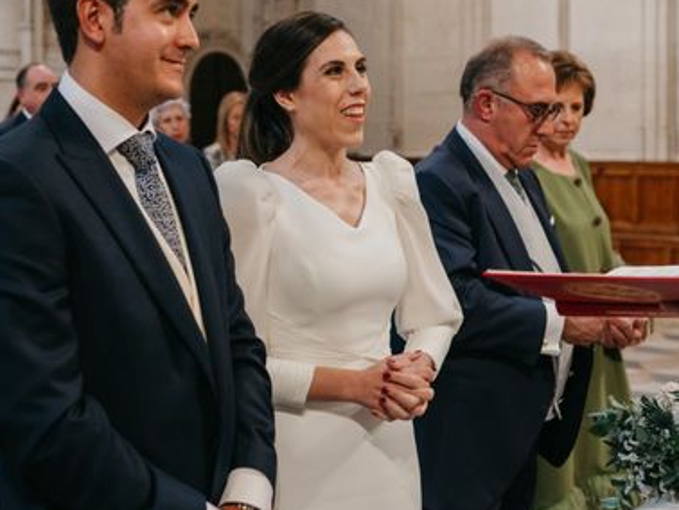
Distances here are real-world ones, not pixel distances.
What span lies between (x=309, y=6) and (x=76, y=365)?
11831 millimetres

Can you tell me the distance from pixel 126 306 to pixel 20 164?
0.83ft

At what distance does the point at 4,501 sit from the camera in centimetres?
171

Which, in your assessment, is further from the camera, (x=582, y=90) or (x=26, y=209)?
(x=582, y=90)

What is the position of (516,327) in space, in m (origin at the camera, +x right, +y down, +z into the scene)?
(0.44, 0.18, 2.84)

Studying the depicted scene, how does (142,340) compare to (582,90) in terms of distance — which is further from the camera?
(582,90)

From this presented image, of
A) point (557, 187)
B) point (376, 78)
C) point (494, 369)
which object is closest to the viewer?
point (494, 369)

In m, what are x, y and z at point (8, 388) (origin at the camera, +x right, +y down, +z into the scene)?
(-0.46, 0.18, 1.59)

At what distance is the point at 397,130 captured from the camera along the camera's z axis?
12.6m

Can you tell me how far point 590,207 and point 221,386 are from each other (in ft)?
7.45

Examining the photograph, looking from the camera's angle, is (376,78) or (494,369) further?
(376,78)

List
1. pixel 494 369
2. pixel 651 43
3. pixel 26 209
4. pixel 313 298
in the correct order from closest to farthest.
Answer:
pixel 26 209
pixel 313 298
pixel 494 369
pixel 651 43

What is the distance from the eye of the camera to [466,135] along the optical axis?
3.00m

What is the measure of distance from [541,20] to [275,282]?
9715mm

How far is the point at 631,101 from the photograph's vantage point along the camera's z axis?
1090 centimetres

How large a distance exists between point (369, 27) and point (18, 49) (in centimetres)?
428

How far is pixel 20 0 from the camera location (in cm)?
988

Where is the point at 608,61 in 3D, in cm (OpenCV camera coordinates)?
(262, -188, 1102)

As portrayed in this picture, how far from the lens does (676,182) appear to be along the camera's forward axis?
10.4 metres

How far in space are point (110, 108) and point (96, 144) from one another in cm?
7

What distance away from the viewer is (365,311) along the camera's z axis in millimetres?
2337

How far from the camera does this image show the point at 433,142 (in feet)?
40.0

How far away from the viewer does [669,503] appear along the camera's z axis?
96.7 inches
